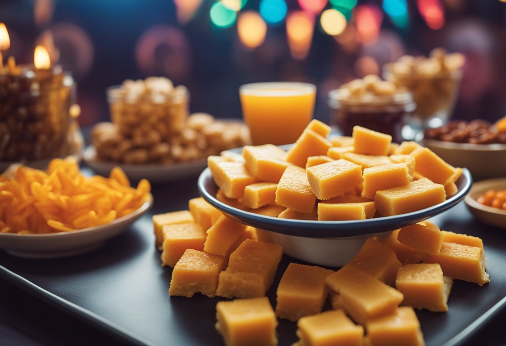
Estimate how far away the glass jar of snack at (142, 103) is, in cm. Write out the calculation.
Edge pixels: (107, 98), (189, 98)
Physical size ≈ 7.4 cm
Size in the image = 189 − 107 = 82 px
Focal length ≈ 770 px
Distance from the camera = focal length × physical size / size in the image = 770 × 7.4 / 82 = 69.5 cm
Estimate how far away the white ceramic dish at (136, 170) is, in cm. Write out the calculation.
Edge pixels: (81, 157), (201, 172)
Physical size ≈ 10.6 cm
Size in the image = √((201 − 81)² + (172 − 157)²) = 121 px
Distance from the camera = focal length × physical size / size in the image = 770 × 10.6 / 121 = 67.5 cm
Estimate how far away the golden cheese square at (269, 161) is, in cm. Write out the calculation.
Edge pixels: (244, 164), (290, 164)
Physical size ≈ 3.1 cm
Size in the image = 290 − 244 = 46 px
Distance from the camera = focal length × physical size / size in the image = 770 × 3.1 / 46 = 51.9 cm
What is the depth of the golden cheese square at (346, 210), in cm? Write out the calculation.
Edge pixels: (317, 212), (375, 210)
Physical size ≈ 3.7 cm
Size in the image = √((375 − 317)² + (212 − 210)²) = 58 px
Distance from the camera = focal length × physical size / size in the image = 770 × 3.7 / 58 = 49.1 cm
